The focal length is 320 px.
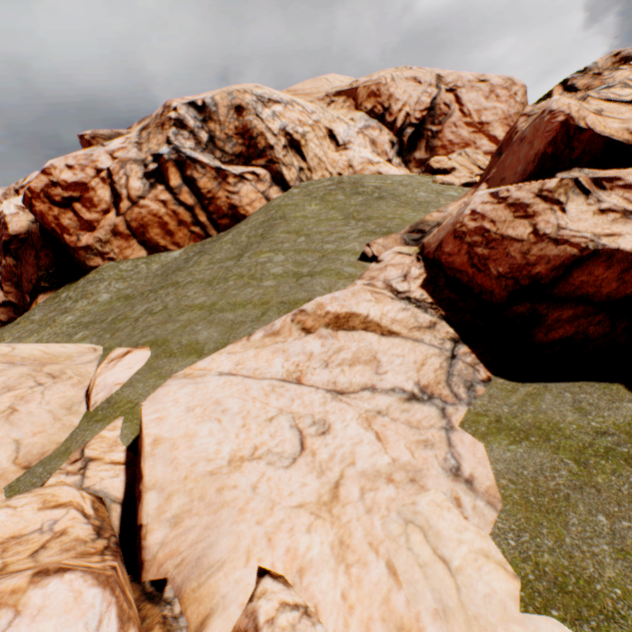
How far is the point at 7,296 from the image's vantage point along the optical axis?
36878 mm

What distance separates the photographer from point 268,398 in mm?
7614

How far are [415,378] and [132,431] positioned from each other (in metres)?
7.61

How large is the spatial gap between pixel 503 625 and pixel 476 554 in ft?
2.65

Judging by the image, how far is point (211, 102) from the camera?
32437mm

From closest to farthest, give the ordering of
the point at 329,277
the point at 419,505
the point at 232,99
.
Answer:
the point at 419,505
the point at 329,277
the point at 232,99

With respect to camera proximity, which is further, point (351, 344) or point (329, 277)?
point (329, 277)

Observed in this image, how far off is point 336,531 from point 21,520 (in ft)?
15.7

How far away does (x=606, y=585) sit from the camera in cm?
437

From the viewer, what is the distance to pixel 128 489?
6869 millimetres

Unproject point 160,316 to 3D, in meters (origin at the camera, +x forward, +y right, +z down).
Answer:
(16.22, -7.91, 0.04)

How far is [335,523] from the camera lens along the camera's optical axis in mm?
5338

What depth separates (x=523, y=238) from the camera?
861 cm

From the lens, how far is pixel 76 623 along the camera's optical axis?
9.83 feet

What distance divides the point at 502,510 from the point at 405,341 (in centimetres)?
453

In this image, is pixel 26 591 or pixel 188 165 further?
pixel 188 165

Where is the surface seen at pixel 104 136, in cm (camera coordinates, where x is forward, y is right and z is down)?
(4732, -3146, -2674)

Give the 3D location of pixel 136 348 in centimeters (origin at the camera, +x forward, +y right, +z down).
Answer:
(1278, -719, 131)

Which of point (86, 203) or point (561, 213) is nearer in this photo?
point (561, 213)

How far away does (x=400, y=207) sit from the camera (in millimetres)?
23843

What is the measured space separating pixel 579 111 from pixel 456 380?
8.97 m

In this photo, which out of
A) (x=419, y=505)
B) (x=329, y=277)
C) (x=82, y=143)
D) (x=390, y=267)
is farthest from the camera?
(x=82, y=143)

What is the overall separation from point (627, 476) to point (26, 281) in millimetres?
48477
